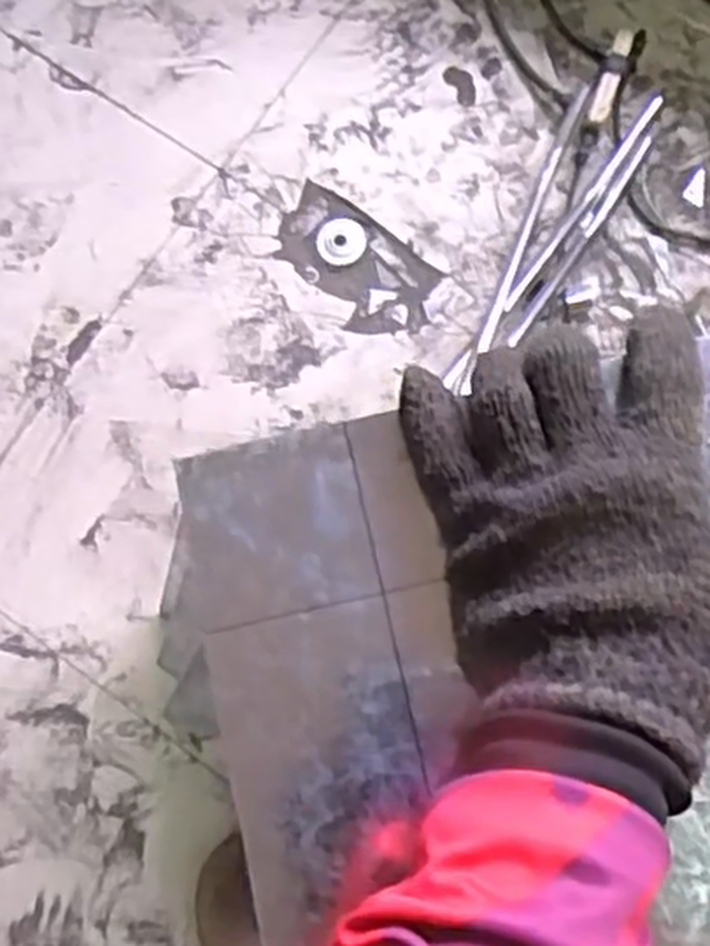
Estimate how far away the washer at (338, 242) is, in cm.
122.5
